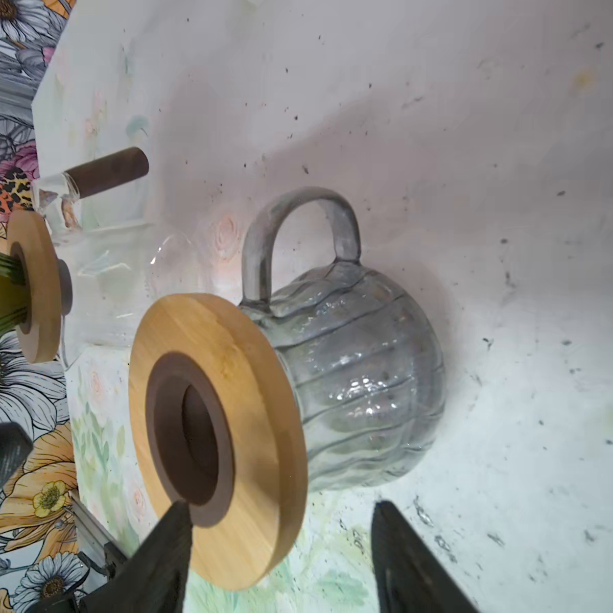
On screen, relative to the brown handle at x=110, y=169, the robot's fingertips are lower.
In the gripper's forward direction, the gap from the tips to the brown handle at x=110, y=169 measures 225mm.
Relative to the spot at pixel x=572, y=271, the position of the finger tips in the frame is lower.
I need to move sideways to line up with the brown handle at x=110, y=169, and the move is 128mm to the left.
